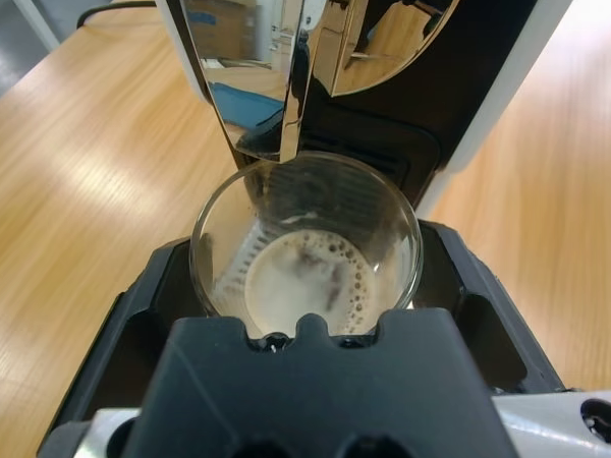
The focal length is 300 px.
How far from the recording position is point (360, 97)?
88 millimetres

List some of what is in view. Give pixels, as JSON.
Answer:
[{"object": "round clear glass", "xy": [304, 248]}]

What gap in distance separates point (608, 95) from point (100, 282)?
1.479 ft

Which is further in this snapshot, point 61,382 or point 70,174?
point 70,174

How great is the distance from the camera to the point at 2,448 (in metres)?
0.158

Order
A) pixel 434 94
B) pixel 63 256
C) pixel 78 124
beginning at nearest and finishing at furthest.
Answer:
pixel 434 94 < pixel 63 256 < pixel 78 124

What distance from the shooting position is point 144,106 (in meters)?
0.286

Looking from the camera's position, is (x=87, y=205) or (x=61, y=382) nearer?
(x=61, y=382)

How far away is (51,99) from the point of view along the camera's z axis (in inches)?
11.70

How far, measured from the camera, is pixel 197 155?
0.837 ft

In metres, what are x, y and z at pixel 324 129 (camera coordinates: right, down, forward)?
(0.006, -0.033, 0.103)

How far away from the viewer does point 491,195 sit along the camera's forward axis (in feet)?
0.736

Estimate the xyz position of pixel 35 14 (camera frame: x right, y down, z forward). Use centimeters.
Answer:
(-133.2, -105.7, 151.5)

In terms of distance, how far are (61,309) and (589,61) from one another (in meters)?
0.501

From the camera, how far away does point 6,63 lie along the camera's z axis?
1566 mm

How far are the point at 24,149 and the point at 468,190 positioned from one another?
0.371 meters

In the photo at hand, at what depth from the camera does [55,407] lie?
16.8 centimetres

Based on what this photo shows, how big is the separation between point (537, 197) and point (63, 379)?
13.36 inches
